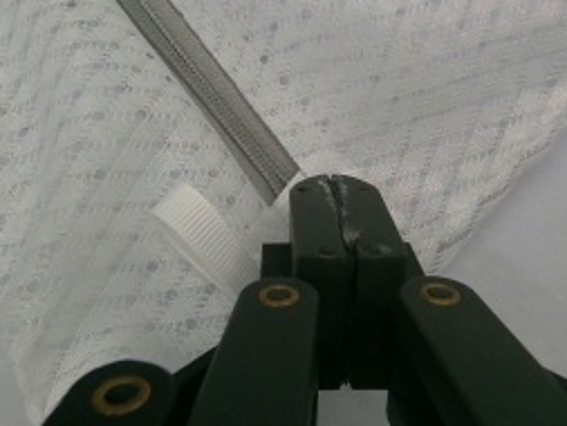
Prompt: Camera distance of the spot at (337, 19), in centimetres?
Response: 12.7

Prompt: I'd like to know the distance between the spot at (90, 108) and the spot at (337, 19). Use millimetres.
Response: 66

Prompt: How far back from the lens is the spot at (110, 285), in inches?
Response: 4.0

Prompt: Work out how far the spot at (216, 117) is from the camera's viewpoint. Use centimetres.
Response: 11.4

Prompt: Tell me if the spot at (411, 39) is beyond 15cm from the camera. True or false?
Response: False

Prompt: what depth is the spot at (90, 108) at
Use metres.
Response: 0.114

